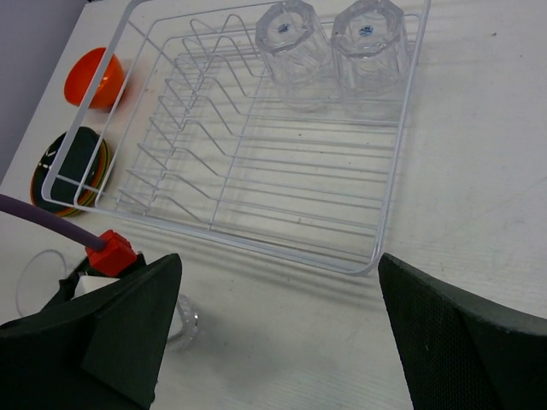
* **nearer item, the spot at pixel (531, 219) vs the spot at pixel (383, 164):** The spot at pixel (531, 219)
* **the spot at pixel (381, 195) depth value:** 35.9 cm
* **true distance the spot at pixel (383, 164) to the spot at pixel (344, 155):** 4.6 cm
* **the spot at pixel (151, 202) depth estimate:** 48.2 cm
